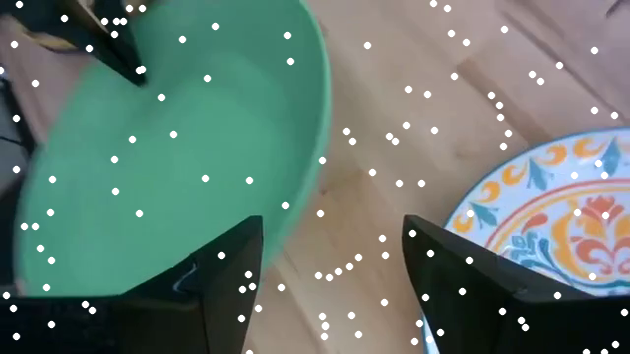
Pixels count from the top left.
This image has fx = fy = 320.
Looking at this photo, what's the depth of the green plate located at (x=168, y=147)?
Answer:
25.8 centimetres
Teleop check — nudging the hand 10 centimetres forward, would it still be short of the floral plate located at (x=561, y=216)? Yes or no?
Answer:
No
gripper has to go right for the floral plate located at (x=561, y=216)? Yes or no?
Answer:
Yes
